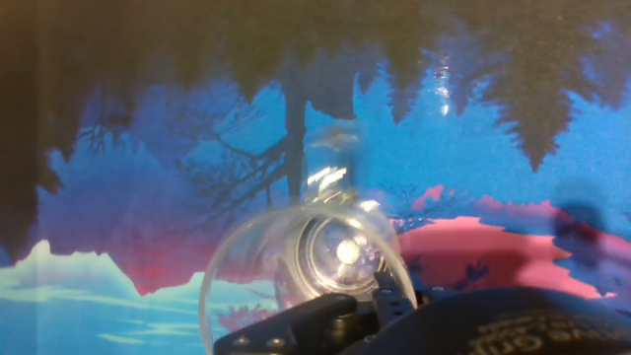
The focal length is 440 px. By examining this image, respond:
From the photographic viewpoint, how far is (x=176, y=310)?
0.338 metres

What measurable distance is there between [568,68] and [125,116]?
30.8 centimetres

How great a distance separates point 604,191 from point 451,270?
0.343 ft

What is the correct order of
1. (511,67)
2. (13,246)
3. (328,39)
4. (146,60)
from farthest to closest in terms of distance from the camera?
(13,246)
(146,60)
(328,39)
(511,67)

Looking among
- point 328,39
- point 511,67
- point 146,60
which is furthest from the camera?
point 146,60

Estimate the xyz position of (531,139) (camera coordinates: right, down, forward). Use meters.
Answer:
(0.132, -0.025, 0.282)

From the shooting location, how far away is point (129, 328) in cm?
34.7

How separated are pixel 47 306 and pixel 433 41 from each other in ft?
1.175

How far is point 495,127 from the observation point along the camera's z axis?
0.286 meters

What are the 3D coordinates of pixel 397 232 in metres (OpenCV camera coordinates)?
(0.051, 0.036, 0.301)

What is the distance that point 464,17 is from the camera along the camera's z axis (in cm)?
28.7

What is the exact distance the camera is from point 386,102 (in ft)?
0.981

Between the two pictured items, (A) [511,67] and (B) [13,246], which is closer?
(A) [511,67]

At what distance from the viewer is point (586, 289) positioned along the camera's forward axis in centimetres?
27.8

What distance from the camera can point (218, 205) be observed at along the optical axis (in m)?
0.327

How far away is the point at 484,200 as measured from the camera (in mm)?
289

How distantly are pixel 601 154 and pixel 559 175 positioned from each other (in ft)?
0.088

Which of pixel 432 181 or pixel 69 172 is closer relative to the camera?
pixel 432 181

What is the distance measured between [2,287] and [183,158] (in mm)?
197

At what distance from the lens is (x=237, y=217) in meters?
0.325

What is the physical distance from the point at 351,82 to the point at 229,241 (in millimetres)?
140

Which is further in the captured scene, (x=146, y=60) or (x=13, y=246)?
(x=13, y=246)

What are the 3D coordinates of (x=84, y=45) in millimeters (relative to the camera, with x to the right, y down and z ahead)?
(-183, -103, 345)
